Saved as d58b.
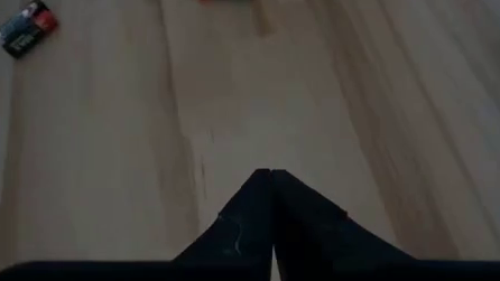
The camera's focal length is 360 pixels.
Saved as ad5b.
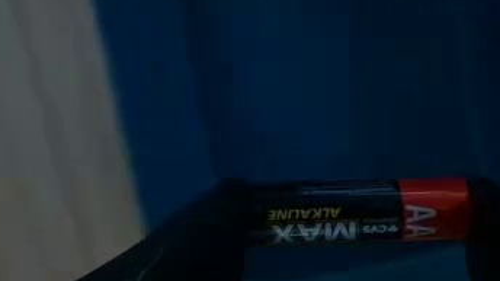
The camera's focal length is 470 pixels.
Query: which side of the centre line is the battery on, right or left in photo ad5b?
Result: right
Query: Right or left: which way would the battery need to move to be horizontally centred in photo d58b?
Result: right
